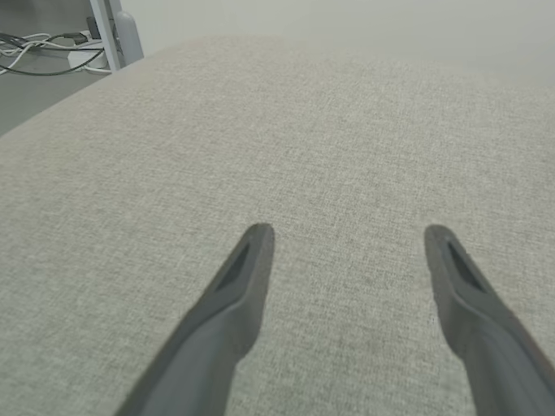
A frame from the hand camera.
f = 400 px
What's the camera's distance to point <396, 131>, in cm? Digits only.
25.5
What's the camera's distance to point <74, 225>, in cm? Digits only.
21.8
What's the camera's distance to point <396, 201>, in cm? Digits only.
20.4
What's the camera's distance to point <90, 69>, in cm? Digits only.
121.6
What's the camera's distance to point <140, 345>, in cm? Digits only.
16.5
